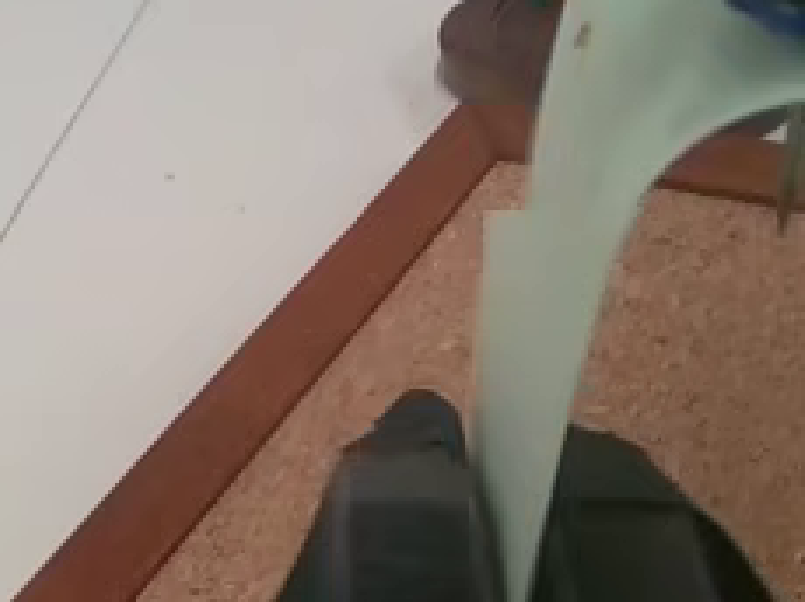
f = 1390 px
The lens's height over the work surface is 0.173 meters.
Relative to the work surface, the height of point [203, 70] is 0.000 meters.
